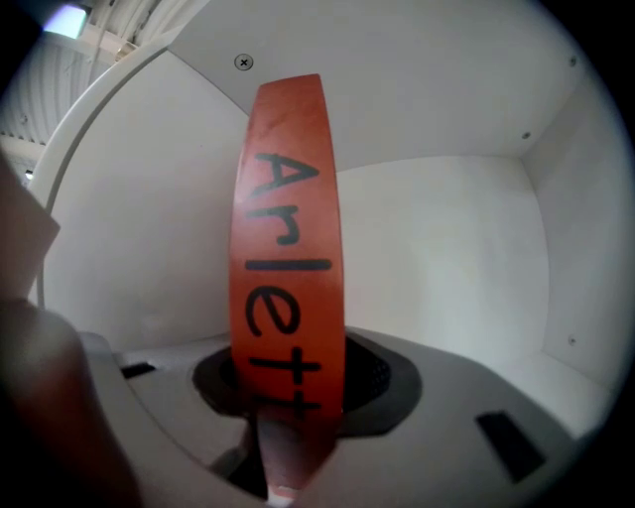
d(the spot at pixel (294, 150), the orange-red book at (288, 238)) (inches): 1.7
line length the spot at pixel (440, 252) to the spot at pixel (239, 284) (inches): 7.9
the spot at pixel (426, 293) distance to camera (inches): 5.8
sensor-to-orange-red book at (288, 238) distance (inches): 2.2
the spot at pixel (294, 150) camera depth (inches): 2.4
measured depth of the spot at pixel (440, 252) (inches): 5.8
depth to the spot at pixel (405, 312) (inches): 6.1
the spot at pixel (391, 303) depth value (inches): 6.4
